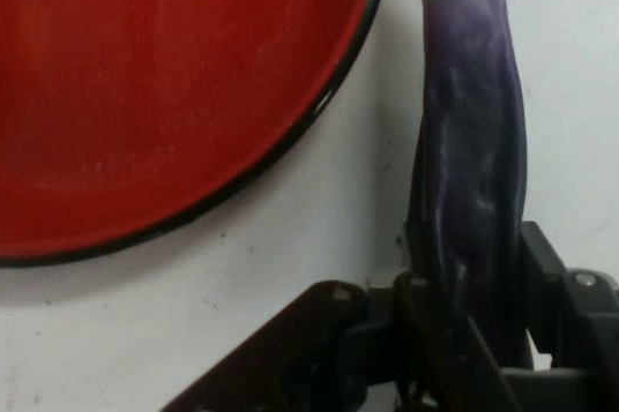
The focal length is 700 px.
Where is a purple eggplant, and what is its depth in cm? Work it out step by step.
Position in the image: (474, 132)
Endpoints: (424, 118), (524, 117)
Size in the image = sqrt((524 - 424)**2 + (118 - 117)**2) = 100 px
Real size ~ 2.5 cm
Depth = focal length * real size / size in the image = 700 * 2.5 / 100 = 17.5 cm
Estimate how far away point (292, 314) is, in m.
0.126
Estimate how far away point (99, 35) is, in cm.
26.5
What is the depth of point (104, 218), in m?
0.234
